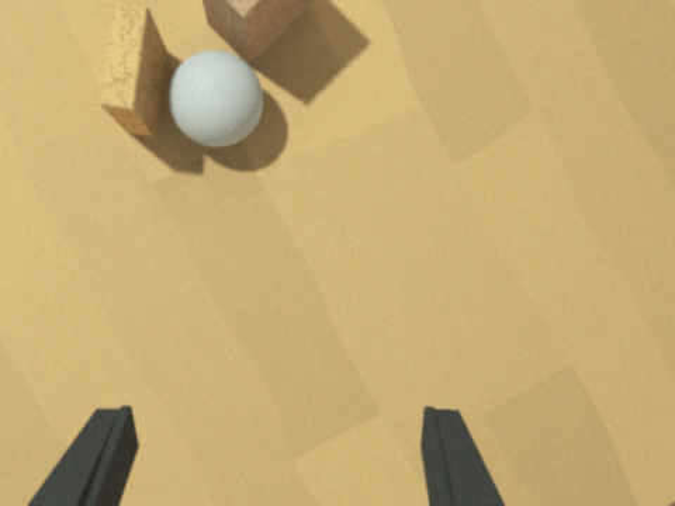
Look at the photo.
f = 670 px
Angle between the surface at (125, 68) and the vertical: 90°
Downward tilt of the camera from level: 84°
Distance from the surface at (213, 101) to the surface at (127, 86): 1.4 inches
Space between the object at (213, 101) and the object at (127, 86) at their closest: 0.3 inches
